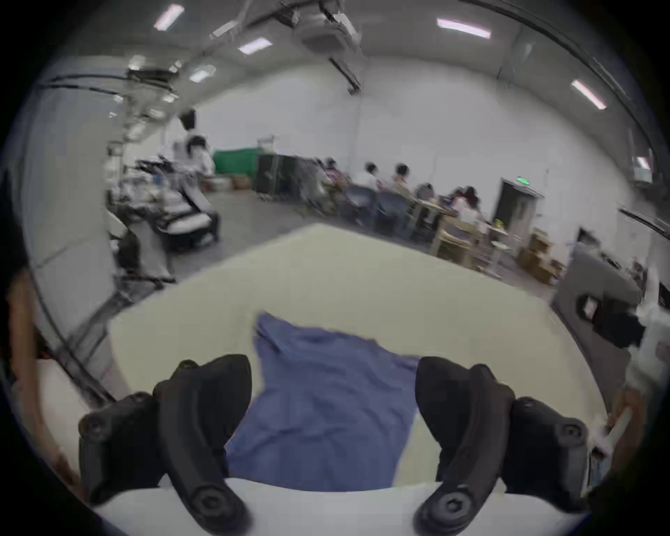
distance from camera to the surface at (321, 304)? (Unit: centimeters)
The camera is 61.1 cm from the surface at (321, 304).
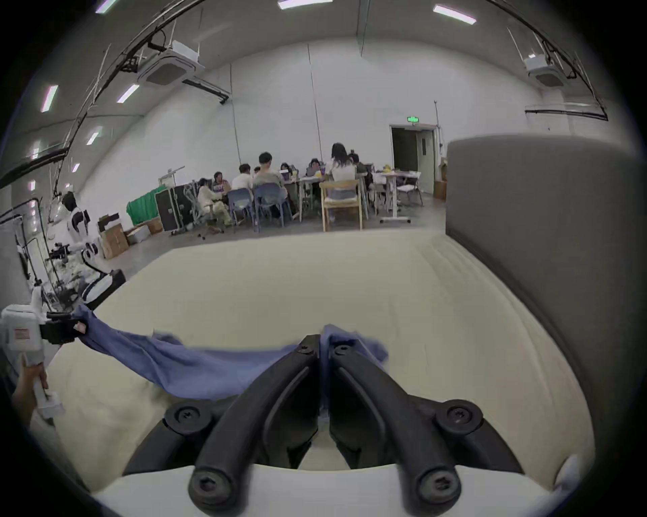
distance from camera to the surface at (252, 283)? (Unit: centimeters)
The camera is 68.2 cm from the surface at (252, 283).
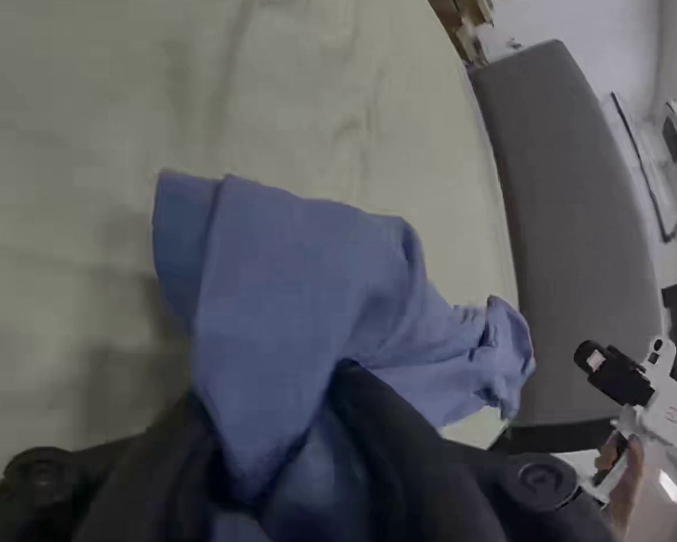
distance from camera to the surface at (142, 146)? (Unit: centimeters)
The camera is 11.6 cm from the surface at (142, 146).
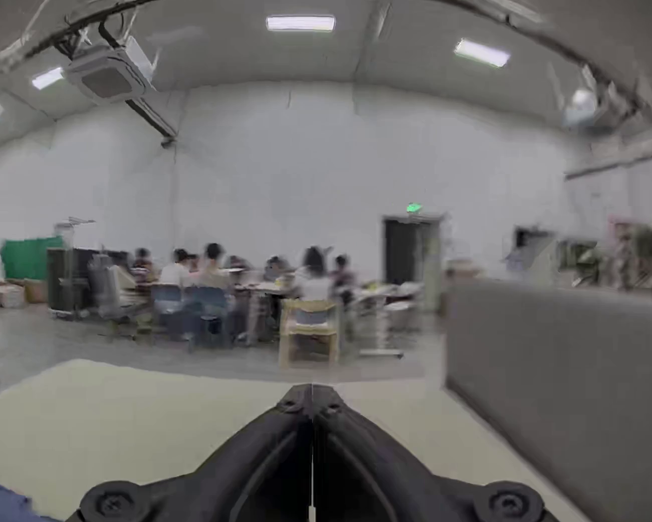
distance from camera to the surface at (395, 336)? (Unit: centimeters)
The camera is 419.5 cm from the surface at (395, 336).
